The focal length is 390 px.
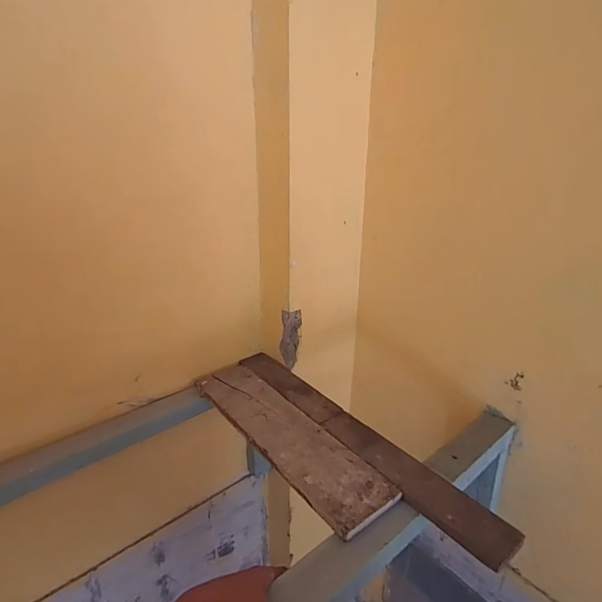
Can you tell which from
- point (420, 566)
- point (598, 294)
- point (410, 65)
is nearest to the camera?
point (598, 294)

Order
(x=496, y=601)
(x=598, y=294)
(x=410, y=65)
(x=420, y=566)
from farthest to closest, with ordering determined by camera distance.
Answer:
(x=420, y=566)
(x=496, y=601)
(x=410, y=65)
(x=598, y=294)

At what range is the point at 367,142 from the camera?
0.915m

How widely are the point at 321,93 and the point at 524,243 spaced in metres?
0.502

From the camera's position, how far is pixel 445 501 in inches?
22.89

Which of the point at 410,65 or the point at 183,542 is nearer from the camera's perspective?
the point at 410,65

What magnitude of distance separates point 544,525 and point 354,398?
50.3cm

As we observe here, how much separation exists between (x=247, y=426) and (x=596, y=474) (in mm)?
646

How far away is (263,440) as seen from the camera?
2.242 ft

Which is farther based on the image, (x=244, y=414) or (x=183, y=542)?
(x=183, y=542)

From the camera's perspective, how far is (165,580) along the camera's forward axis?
96.4 centimetres

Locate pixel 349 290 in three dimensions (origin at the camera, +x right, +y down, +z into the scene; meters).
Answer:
(0.129, -0.028, 1.022)

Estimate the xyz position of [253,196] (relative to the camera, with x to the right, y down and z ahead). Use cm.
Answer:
(-10.7, -23.8, 88.5)

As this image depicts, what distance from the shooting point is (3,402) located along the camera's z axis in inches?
31.56

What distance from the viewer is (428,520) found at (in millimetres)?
564

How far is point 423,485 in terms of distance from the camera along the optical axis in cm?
61.2

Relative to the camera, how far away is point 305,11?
728 mm

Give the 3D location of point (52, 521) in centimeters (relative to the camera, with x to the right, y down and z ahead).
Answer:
(-55.3, 49.1, 86.2)

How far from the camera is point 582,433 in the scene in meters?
0.719

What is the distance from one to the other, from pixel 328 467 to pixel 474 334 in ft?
1.409

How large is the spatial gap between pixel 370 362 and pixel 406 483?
0.442 metres

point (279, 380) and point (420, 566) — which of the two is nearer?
point (279, 380)

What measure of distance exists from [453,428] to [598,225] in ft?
1.597
